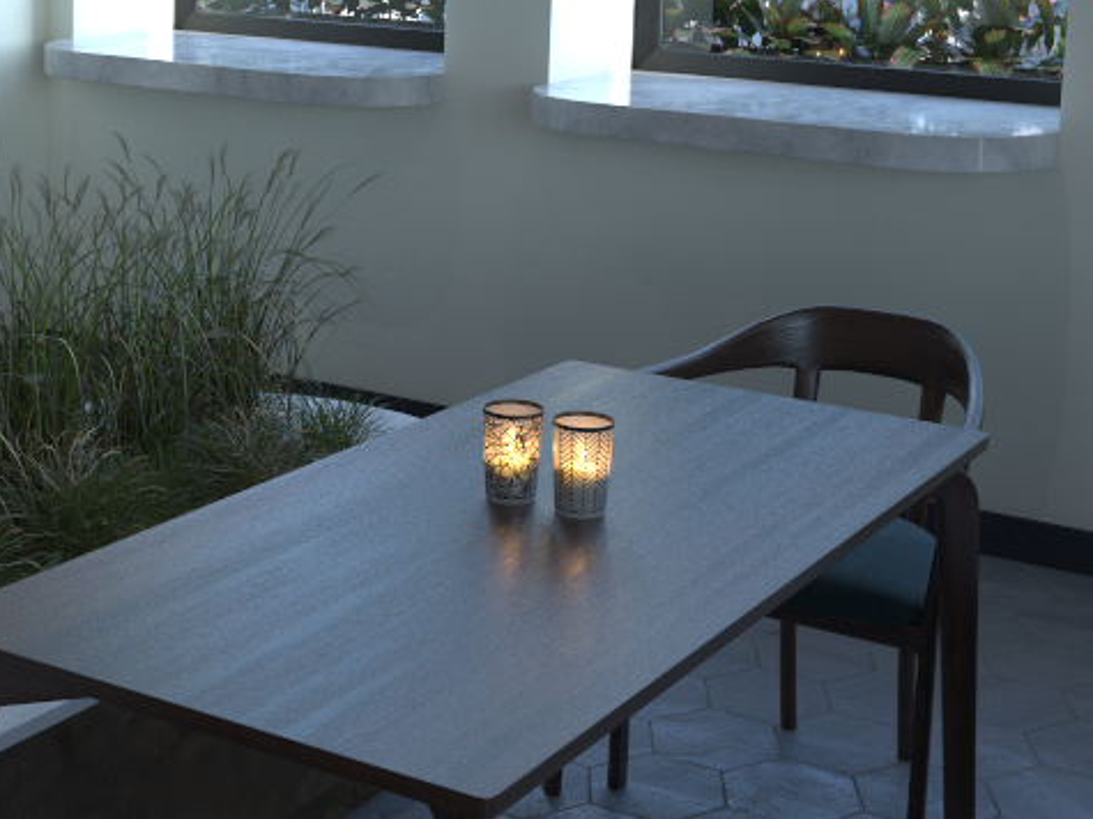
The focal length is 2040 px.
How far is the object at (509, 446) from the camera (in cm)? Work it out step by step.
Edges: (513, 400), (513, 505)
Actual size: about 13.4 cm
Size in the image = 505 - 400 = 105 px
Distance = focal length * actual size / size in the image = 2040 * 13.4 / 105 = 260.3 cm
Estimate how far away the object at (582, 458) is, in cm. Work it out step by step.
Edges: (582, 411), (581, 519)
Actual size: about 13.5 cm
Size in the image = sqrt((582 - 581)^2 + (519 - 411)^2) = 108 px
Distance = focal length * actual size / size in the image = 2040 * 13.5 / 108 = 255.0 cm
